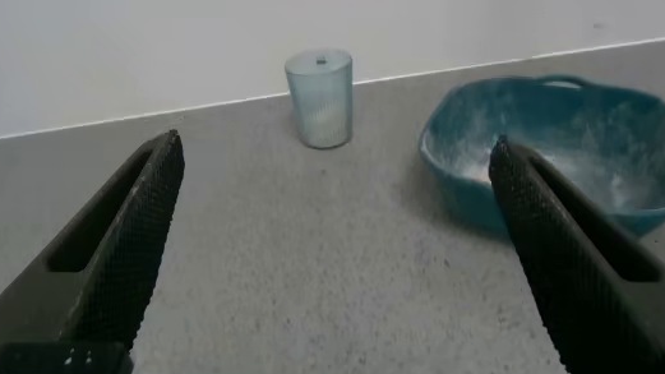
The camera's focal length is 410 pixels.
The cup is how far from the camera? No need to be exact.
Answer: 19 inches.
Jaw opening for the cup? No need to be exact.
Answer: 3 inches.
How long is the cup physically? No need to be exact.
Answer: 5 inches.
